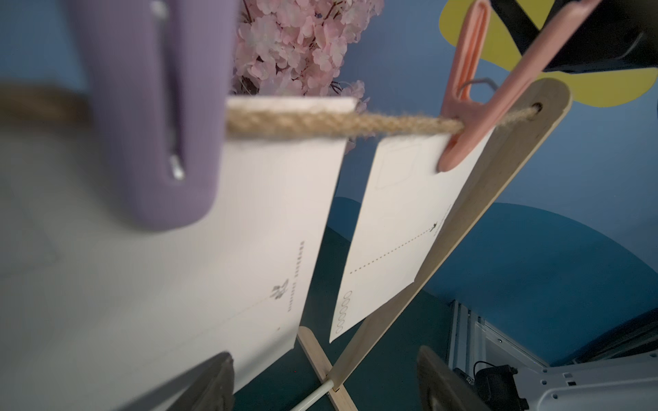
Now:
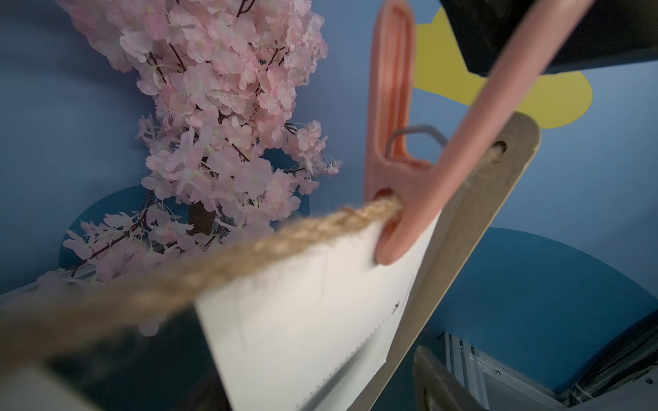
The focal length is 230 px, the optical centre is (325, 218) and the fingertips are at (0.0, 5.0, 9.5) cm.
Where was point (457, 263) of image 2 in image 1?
[483, 203]
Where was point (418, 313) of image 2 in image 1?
[445, 243]
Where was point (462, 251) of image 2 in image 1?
[490, 192]
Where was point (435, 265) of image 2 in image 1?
[468, 202]
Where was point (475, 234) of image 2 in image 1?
[504, 178]
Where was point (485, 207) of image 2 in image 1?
[516, 156]
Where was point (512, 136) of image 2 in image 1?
[548, 98]
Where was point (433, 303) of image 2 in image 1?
[458, 238]
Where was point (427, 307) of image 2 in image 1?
[452, 239]
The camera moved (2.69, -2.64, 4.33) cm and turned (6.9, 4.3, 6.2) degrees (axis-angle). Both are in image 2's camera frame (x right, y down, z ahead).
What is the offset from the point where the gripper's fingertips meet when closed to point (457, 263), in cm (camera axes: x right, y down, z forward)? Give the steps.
Same point in image 1: (483, 203)
Lens distortion: small, but non-square pixels can throw off triangulation
Estimated depth ≈ 13.8 cm
Right of the camera ≈ 7.9 cm
Down from the camera ≈ 2.5 cm
From the fingertips = (right, down, depth) − fingertips = (7.9, 2.5, 13.8) − (0.0, 5.0, 9.5) = (7.9, -2.5, 4.3) cm
Between the fingers? no
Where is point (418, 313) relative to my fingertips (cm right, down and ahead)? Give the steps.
Same point in image 1: (445, 243)
Lens distortion: small, but non-square pixels can throw off triangulation
Estimated depth ≈ 16.7 cm
Right of the camera ≈ 6.8 cm
Down from the camera ≈ 6.4 cm
From the fingertips = (right, down, depth) − fingertips = (6.8, 6.4, 16.7) − (0.0, 5.0, 9.5) = (6.8, 1.4, 7.2) cm
Between the fingers? no
